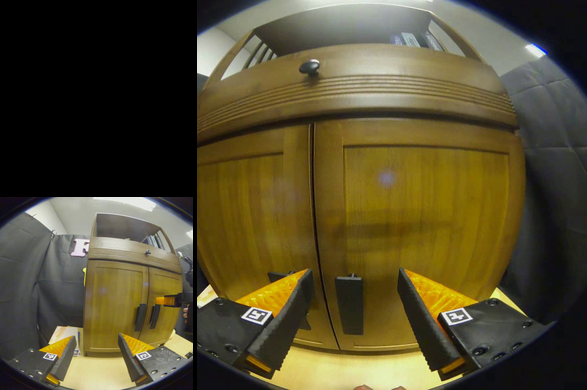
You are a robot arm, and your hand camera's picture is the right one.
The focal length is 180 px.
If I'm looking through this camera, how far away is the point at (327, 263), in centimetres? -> 18.8 centimetres
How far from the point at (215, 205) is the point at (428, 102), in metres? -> 0.332 metres
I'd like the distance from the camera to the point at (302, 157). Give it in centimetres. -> 16.9 centimetres
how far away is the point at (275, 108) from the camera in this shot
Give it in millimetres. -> 153 millimetres
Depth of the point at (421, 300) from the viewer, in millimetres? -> 92 millimetres
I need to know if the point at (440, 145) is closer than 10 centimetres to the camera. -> no
